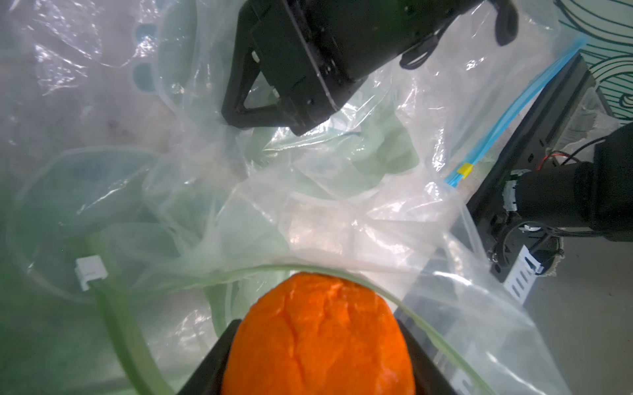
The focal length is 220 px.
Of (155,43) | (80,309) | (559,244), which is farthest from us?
(559,244)

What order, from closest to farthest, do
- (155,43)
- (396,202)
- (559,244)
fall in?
(155,43) < (396,202) < (559,244)

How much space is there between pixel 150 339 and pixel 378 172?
0.222 metres

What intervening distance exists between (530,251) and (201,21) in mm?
412

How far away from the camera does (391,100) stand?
0.233 meters

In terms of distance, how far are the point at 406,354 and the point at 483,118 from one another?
0.308 meters

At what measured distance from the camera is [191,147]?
0.173m

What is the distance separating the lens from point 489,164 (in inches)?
10.77

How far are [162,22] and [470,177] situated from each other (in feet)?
1.090

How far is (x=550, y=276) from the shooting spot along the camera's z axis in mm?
281

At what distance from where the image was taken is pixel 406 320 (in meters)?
0.214

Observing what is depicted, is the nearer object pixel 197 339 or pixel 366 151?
pixel 197 339

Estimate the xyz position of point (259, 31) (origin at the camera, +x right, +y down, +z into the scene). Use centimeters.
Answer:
(-2.6, -7.5, 10.6)

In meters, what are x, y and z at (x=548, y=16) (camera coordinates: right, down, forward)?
(0.358, -0.262, 0.338)

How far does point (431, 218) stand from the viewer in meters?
0.234

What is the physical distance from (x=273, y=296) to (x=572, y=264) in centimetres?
42.7

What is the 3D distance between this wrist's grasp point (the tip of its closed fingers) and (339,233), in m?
0.111

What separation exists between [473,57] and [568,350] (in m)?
0.367

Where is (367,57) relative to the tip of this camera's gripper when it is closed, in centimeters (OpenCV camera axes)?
(2.6, -11.5, 1.2)

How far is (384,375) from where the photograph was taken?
6.5cm

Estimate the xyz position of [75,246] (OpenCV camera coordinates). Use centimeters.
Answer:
(-15.8, 2.9, 14.6)

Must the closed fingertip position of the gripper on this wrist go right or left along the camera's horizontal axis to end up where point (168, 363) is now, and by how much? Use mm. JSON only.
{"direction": "left", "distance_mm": 102}

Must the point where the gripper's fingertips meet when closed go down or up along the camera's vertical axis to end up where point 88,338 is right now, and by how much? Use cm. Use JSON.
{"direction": "down", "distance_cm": 3.5}

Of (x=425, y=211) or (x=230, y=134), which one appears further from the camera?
(x=425, y=211)

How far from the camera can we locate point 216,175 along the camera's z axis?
0.581 ft

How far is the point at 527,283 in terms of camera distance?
0.866 ft

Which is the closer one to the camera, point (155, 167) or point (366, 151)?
point (155, 167)
